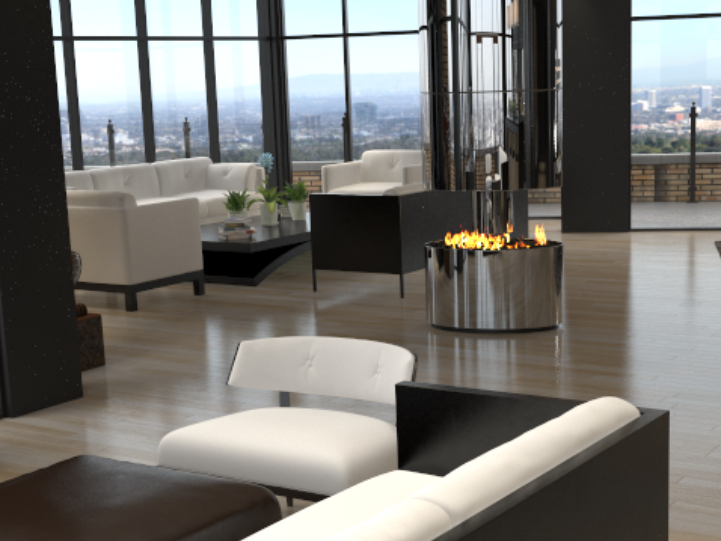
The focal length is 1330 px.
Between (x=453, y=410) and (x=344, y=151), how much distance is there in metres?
11.3

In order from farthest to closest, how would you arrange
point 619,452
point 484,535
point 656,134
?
point 656,134 → point 619,452 → point 484,535

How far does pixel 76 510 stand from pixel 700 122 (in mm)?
10274

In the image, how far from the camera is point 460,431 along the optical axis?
12.2 ft

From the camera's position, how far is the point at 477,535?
101 inches

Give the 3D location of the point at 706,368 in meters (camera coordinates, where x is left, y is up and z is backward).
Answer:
(-1.86, -0.53, -7.14)

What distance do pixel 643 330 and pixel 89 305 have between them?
4155mm

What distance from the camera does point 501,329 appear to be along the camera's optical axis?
27.2 ft

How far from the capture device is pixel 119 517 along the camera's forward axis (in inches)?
141

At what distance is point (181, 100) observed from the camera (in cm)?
1363

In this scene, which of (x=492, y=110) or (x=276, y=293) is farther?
(x=276, y=293)

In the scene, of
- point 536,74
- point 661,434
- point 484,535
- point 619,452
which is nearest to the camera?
point 484,535

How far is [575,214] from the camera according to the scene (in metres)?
13.1

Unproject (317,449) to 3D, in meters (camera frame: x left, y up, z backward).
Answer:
(0.14, -0.58, -4.28)

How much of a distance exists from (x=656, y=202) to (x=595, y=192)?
0.62 meters

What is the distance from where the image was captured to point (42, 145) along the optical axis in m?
6.72

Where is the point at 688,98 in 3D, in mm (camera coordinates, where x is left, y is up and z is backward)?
(-3140, 1639, -12840)

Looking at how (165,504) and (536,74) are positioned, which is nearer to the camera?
(165,504)

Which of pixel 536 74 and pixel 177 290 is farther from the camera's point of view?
pixel 177 290

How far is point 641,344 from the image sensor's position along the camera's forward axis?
25.6 ft

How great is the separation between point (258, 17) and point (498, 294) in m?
7.27

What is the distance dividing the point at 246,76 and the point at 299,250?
405cm

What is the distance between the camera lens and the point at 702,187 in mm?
12935
